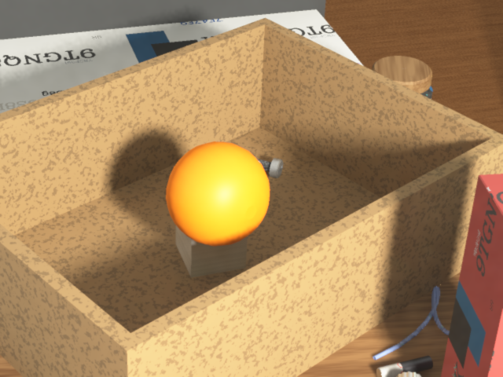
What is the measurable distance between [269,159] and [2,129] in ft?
0.949

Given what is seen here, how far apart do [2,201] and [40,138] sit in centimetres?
6.3

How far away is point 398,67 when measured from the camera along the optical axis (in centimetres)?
102.1

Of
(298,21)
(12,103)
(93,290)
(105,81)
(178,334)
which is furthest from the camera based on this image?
(298,21)

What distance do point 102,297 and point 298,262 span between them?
208 millimetres

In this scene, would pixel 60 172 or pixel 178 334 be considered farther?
pixel 60 172

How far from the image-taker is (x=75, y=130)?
0.954 meters

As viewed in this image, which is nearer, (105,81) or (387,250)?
(387,250)

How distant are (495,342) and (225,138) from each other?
469 mm

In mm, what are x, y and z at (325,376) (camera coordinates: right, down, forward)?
(57, 144, 829)

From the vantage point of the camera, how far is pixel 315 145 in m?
1.074

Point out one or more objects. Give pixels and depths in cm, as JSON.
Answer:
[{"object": "battery", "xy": [405, 367], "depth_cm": 82.8}]

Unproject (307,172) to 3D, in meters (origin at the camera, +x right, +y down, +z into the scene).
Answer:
(0.055, -0.016, 1.062)

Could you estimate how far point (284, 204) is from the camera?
1.014 metres

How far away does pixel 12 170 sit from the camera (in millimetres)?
924

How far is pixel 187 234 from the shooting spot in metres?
0.853

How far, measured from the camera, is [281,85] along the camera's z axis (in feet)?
3.542

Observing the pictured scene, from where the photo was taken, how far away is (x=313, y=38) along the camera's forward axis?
4.323 ft
